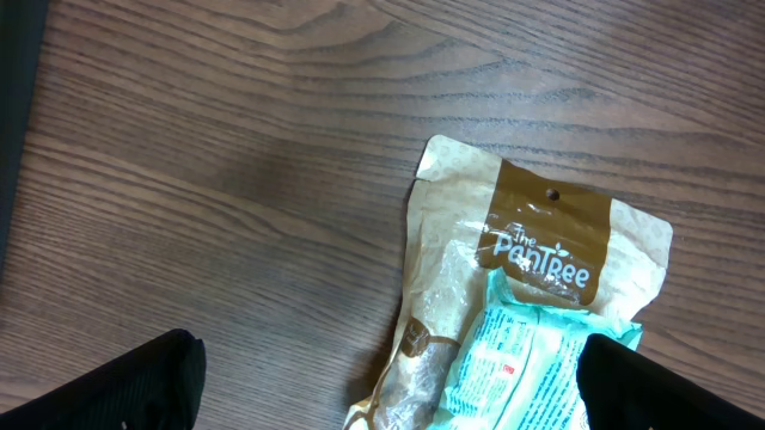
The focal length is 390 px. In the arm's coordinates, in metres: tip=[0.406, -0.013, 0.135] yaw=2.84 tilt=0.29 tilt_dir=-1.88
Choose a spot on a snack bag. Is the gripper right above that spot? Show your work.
Snack bag: pixel (577, 246)
Spot straight below the gripper: (382, 232)
Offset right in the image ≈ 0.107 m
Offset up in the image ≈ -0.001 m
Image right, in the arm's axes = (cos(yaw), sin(yaw)) = (cos(2.84), sin(2.84)) = (-0.955, 0.297)
Image up, in the arm's axes = (-sin(yaw), cos(yaw)) = (-0.297, -0.955)
Move = offset right × image right + offset up × image up = 0.107 × (-0.955, 0.297) + (-0.001) × (-0.297, -0.955) = (-0.102, 0.033) m
Goal = tip + move = (0.406, -0.013) + (-0.102, 0.033) = (0.304, 0.020) m
Length of the move = √((-0.102)² + 0.033²) = 0.107 m
Lined up (within 0.02 m)? 0.107 ≥ 0.02, so no
